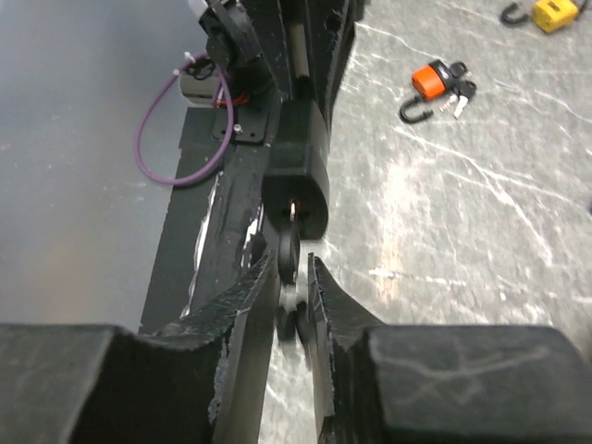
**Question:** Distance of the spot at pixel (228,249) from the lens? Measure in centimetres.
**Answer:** 44

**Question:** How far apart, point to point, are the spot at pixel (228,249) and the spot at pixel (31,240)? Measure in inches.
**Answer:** 10

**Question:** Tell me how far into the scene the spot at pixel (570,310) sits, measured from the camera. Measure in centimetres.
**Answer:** 41

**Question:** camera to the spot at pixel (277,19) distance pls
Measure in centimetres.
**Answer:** 17

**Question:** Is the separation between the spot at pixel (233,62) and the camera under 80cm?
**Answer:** yep

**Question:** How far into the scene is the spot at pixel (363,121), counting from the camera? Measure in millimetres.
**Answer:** 493

